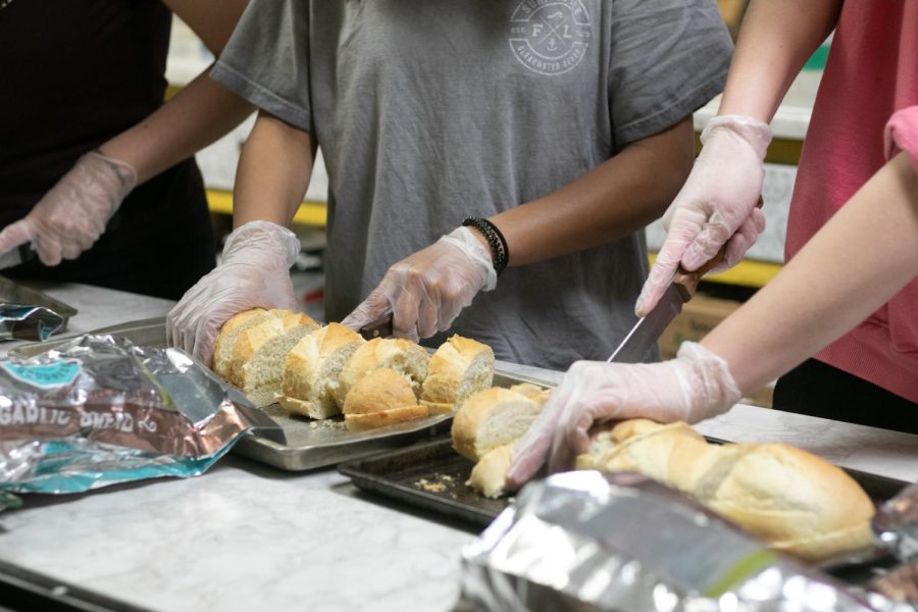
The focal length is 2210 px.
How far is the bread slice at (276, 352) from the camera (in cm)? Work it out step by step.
Edges: (299, 313), (249, 400)
Actual size ≈ 8.5 cm
Size in pixels = √((299 − 249)² + (400 − 313)²) = 100 px
Depth = focal length × actual size / size in pixels = 2210 × 8.5 / 100 = 187.8 cm
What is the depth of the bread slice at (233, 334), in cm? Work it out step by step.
Edges: (260, 308), (215, 373)
Actual size ≈ 6.8 cm
Size in pixels = √((260 − 215)² + (373 − 308)²) = 79 px
Depth = focal length × actual size / size in pixels = 2210 × 6.8 / 79 = 190.2 cm
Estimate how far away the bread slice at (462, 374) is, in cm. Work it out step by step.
Edges: (454, 335), (453, 411)
Actual size ≈ 6.2 cm
Size in pixels = √((454 − 453)² + (411 − 335)²) = 76 px
Depth = focal length × actual size / size in pixels = 2210 × 6.2 / 76 = 180.3 cm
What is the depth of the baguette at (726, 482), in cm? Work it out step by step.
Edges: (597, 430), (871, 542)
Actual size ≈ 20.9 cm
Size in pixels = √((871 − 597)² + (542 − 430)²) = 296 px
Depth = focal length × actual size / size in pixels = 2210 × 20.9 / 296 = 156.0 cm
